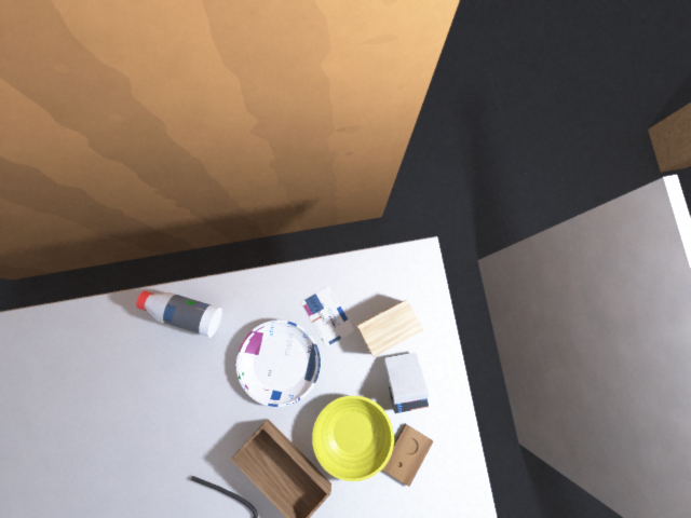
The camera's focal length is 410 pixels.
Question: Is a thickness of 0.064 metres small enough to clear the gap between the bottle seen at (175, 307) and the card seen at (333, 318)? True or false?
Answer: true

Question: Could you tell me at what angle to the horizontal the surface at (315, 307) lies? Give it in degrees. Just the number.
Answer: 0

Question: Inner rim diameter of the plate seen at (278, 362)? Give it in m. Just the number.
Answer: 0.127

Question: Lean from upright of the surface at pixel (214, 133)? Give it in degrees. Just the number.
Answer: 0

